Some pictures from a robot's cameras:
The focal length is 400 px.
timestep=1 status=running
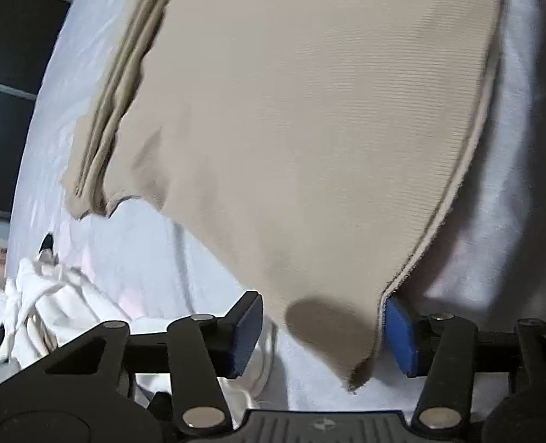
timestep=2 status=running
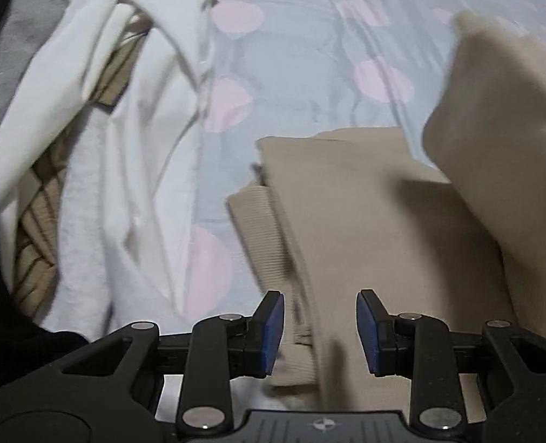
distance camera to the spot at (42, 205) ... 0.201 m.
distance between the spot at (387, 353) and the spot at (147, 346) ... 0.060 m.
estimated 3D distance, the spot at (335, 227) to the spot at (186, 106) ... 0.137 m.
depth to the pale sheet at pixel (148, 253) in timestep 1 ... 0.313 m.
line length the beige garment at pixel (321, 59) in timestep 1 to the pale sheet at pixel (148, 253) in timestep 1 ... 0.202 m.
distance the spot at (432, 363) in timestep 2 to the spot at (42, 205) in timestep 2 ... 0.209 m.
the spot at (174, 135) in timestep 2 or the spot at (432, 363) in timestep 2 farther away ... The spot at (174, 135) in timestep 2.
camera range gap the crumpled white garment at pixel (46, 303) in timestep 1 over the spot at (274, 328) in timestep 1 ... 0.200 m.
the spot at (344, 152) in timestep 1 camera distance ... 0.179 m.
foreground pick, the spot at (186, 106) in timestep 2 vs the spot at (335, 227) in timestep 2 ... The spot at (335, 227) in timestep 2.
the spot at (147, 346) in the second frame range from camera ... 0.090 m.
